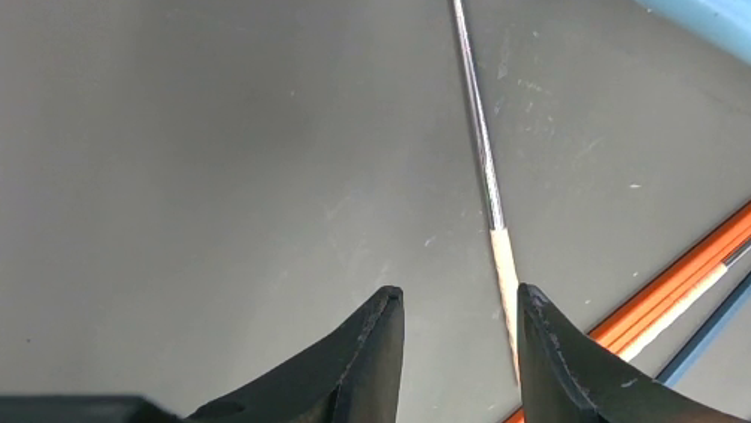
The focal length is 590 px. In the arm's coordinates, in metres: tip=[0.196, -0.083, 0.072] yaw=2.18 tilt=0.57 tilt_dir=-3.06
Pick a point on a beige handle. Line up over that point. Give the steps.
Beige handle: at (500, 259)
Spot straight below the gripper: (405, 216)
Offset right in the image ~ 0.035 m
Offset up in the image ~ -0.021 m
Image right, in the arm's axes = (cos(yaw), sin(yaw)) = (cos(2.18), sin(2.18)) = (-0.572, 0.820)
Image up, in the arm's axes = (-sin(yaw), cos(yaw)) = (-0.820, -0.572)
Move = offset right * image right + offset up * image up = 0.035 * (-0.572, 0.820) + (-0.021) * (-0.820, -0.572) = (-0.003, 0.041) m
New position = tip + move = (0.196, -0.083) + (-0.003, 0.041) = (0.193, -0.042) m
Length of the move = sqrt((-0.003)**2 + 0.041**2) = 0.041 m
Lined up before moving (within 0.02 m)? 0.041 >= 0.02, so no
